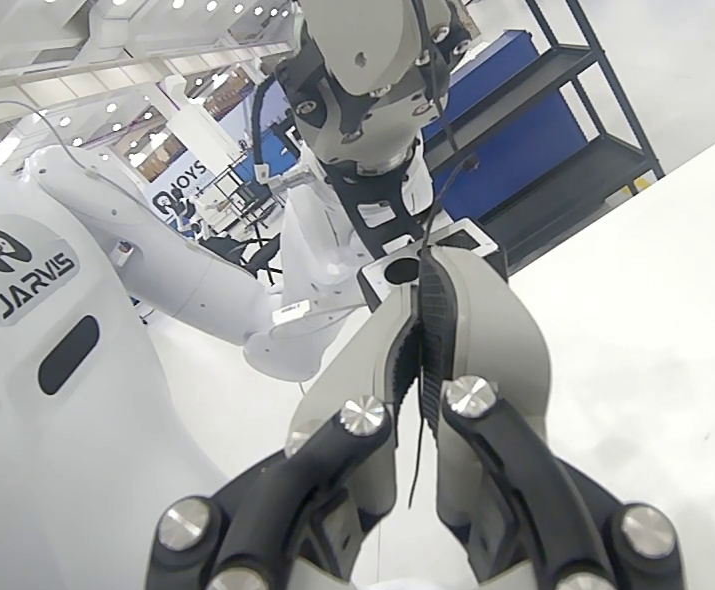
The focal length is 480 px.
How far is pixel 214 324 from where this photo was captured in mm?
575

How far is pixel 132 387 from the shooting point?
38.9 centimetres

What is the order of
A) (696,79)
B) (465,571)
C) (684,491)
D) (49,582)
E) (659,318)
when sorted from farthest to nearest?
(696,79)
(659,318)
(465,571)
(684,491)
(49,582)

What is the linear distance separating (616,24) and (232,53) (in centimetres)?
465.0

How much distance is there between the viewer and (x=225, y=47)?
6327mm

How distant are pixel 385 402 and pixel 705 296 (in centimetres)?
56.4

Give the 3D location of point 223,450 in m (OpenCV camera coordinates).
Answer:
(-0.748, 0.911, 2.849)

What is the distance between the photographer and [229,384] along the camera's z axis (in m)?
3.546

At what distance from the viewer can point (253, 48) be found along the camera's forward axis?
618.2cm

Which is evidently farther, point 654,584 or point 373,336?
point 373,336

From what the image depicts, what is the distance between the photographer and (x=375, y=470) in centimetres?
8.6

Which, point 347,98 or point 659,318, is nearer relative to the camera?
point 347,98

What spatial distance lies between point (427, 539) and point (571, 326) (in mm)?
324

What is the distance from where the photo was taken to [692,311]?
1.632 feet

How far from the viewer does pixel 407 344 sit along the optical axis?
0.108 meters

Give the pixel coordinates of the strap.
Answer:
(438, 199)

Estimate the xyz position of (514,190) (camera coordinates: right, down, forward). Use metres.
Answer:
(0.594, -0.378, 1.694)

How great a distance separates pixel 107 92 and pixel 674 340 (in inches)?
281.62
